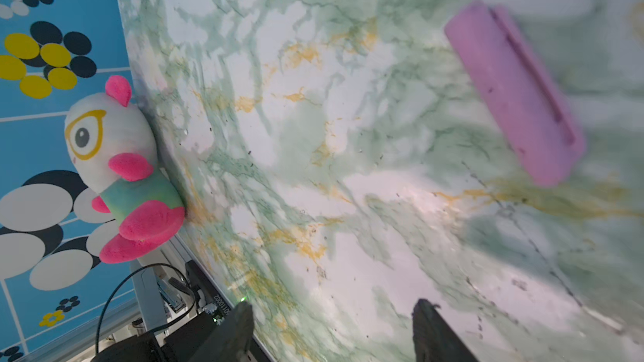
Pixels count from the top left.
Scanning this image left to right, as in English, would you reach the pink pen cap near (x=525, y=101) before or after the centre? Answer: after
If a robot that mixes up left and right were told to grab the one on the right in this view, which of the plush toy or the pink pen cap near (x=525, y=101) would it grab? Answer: the plush toy
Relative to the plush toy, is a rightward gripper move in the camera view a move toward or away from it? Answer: away from
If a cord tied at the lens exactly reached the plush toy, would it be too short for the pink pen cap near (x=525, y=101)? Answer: no
